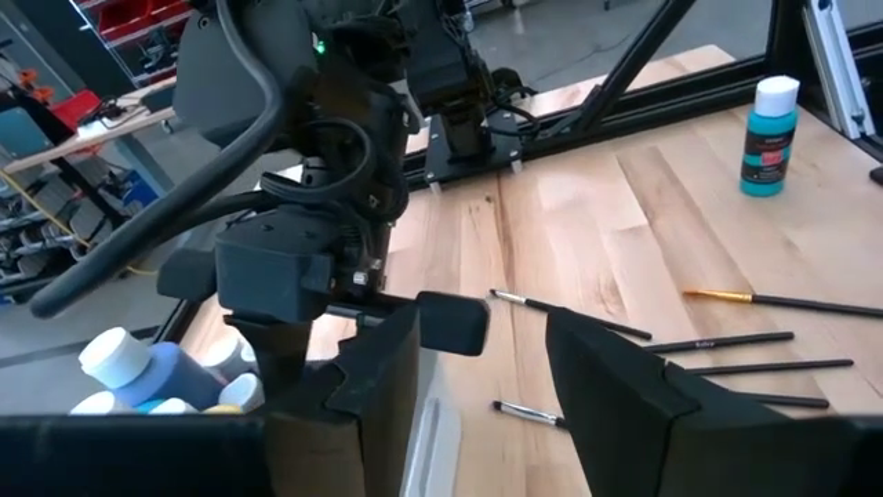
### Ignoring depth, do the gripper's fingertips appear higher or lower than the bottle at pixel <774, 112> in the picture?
lower

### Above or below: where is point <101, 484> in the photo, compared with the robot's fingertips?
below

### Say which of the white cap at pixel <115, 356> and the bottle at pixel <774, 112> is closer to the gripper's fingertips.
white cap

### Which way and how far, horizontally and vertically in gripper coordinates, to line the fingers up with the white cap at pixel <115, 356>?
left 16.2 cm, then down 5.9 cm

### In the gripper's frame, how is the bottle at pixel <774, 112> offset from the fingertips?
right 24.9 cm, then up 4.0 cm, then forward 27.0 cm

